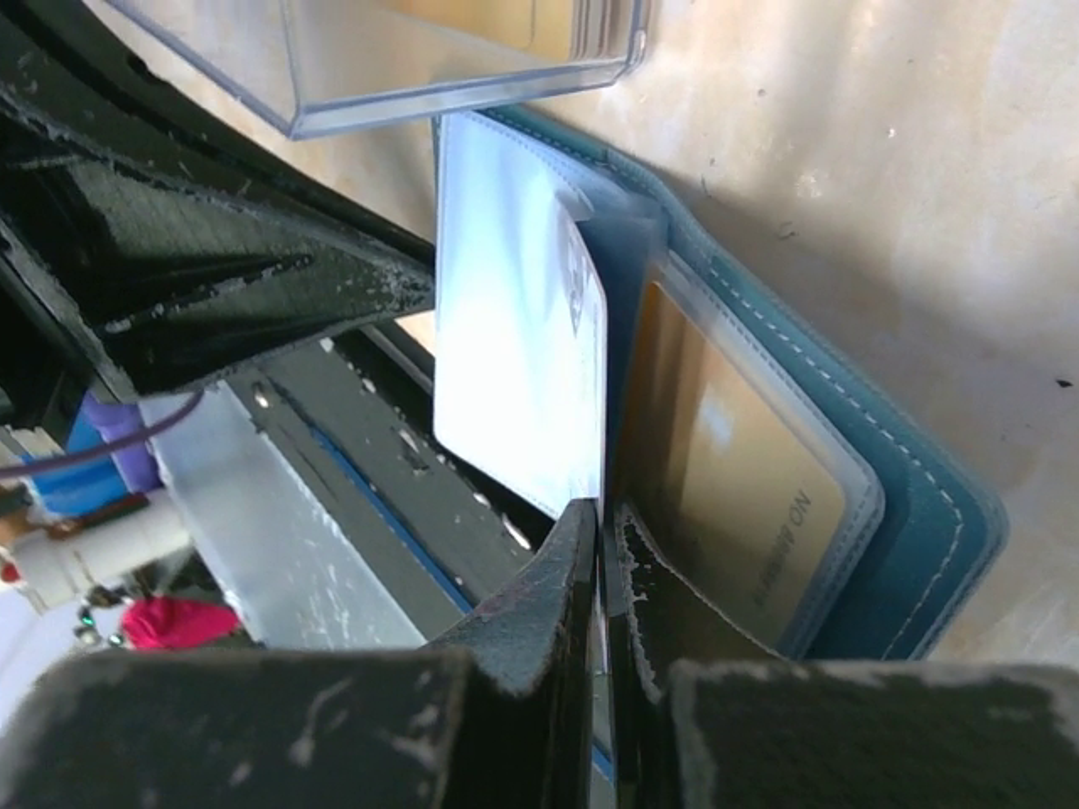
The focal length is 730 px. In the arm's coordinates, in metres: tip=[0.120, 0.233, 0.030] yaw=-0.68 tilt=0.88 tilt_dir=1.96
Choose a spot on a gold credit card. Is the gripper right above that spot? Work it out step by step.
Gold credit card: pixel (734, 489)
Going straight down, the gripper lands at: (675, 470)
Offset right in the image: about 0.025 m
Offset up in the image: about 0.014 m, ignoring height (the point only appears below the landing spot because of the viewpoint)
Image right, in the arm's axes = (cos(yaw), sin(yaw)) = (cos(-0.68), sin(-0.68)) = (0.778, -0.629)
Image up, in the arm's axes = (-sin(yaw), cos(yaw)) = (0.629, 0.778)
Move = offset right * image right + offset up * image up = 0.025 * (0.778, -0.629) + 0.014 * (0.629, 0.778) = (0.028, -0.005) m
New position = tip + move = (0.120, 0.233) + (0.028, -0.005) = (0.148, 0.228) m
Length of the move = sqrt(0.028^2 + (-0.005)^2) = 0.028 m
Lined up (within 0.02 m)? 0.028 >= 0.02, so no
